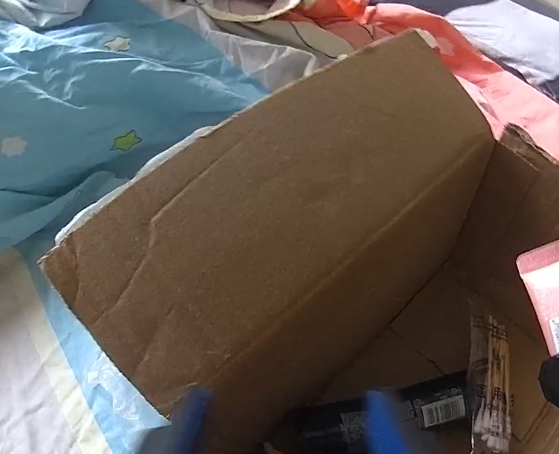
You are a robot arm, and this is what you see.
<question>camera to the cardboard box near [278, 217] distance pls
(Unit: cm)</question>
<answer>That's 15.9 centimetres.</answer>
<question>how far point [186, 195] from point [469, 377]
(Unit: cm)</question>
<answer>Approximately 22.1 centimetres.</answer>
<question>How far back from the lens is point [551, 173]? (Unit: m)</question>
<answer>0.196 metres, roughly.</answer>
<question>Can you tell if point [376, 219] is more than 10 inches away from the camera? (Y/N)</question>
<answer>N</answer>
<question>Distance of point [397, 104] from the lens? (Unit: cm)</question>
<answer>19.0 centimetres, roughly.</answer>
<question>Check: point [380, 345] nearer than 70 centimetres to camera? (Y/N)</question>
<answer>Y</answer>
